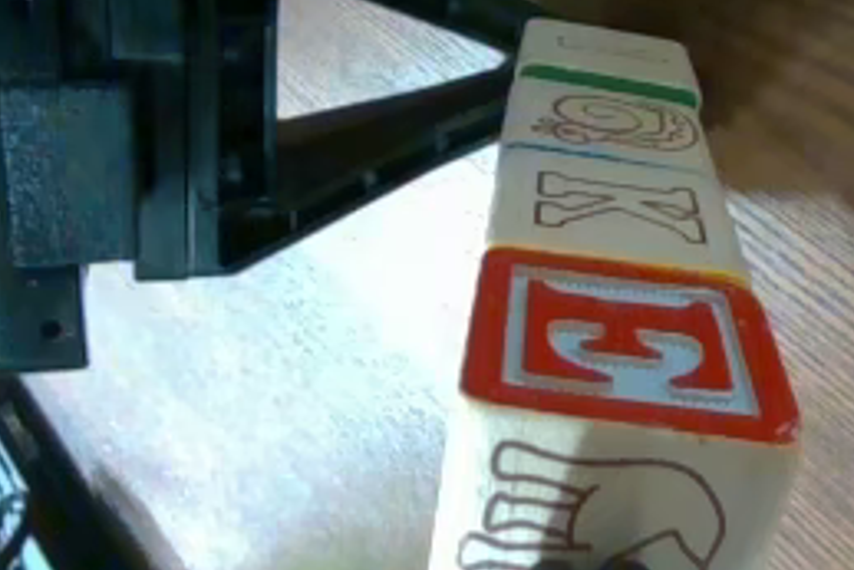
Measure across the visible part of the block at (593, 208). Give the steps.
Real size: about 2.7 cm
Endpoints: (497, 195), (732, 227)
Size in pixels = sqrt((732 - 497)^2 + (227 - 195)^2) = 237 px
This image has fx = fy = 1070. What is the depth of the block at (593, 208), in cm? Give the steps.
Distance = focal length * real size / size in pixels = 1070 * 2.7 / 237 = 12.2 cm
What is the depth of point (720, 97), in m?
0.194
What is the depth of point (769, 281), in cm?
19.3
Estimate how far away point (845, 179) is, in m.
0.178
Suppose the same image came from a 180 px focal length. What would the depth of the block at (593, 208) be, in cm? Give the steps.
Distance = focal length * real size / size in pixels = 180 * 2.7 / 237 = 2.1 cm
